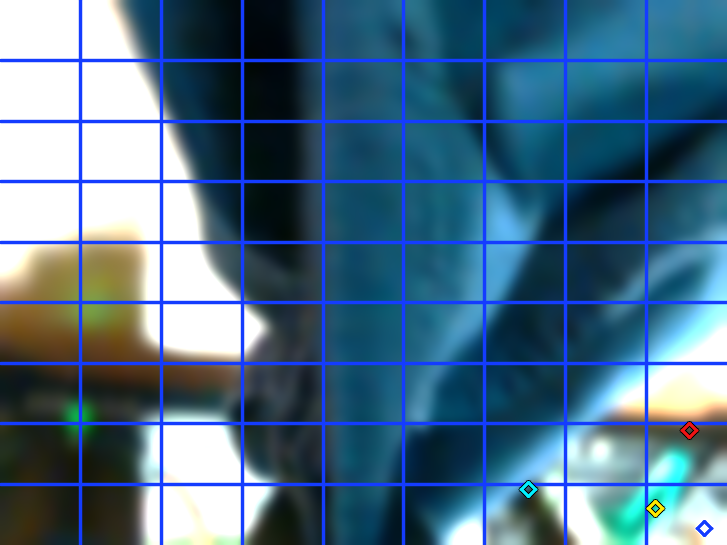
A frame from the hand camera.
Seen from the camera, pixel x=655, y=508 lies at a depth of 44 centimeters.
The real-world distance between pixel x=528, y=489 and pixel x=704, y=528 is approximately 18 centimeters.
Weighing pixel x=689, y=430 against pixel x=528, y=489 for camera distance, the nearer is pixel x=528, y=489.
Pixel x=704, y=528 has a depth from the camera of 47 centimeters.
